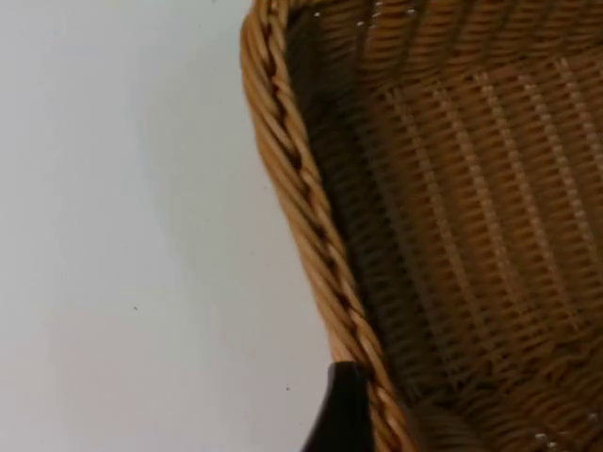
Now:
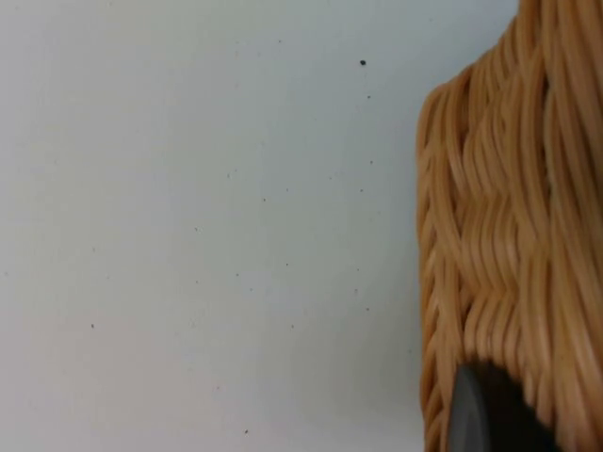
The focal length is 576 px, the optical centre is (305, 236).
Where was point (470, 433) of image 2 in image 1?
on the gripper
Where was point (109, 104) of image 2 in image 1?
[123, 139]
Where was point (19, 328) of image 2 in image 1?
[78, 318]
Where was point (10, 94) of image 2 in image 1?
[49, 146]
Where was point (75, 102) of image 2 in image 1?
[97, 142]
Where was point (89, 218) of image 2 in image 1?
[120, 228]
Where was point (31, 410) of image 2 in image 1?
[95, 381]
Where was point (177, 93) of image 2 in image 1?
[175, 120]
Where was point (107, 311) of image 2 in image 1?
[145, 298]
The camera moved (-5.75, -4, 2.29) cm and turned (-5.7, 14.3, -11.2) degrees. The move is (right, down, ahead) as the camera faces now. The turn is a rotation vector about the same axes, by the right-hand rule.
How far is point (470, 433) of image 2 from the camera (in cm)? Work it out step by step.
Same point in image 1: it moves with the camera, so can't triangulate
Depth ≈ 10.4 cm
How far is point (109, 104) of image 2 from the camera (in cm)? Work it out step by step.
Same point in image 1: (123, 139)
Lens distortion: small
With the camera's turn undone = (123, 139) rotated by (5.7, -14.3, 11.2) degrees = (-26, 9)
Shift in x = -26 − 109 = -135 px
Pixels from centre = -26 − 305 = -331 px
Depth = (focal length × move right − pixels from centre × move ahead) / shift = (576 × (-5.75) − (-331) × 2.29) / (-135) = (-3312 − (-757.99)) / (-135) = -2554.01 / (-135) = 18.9 cm
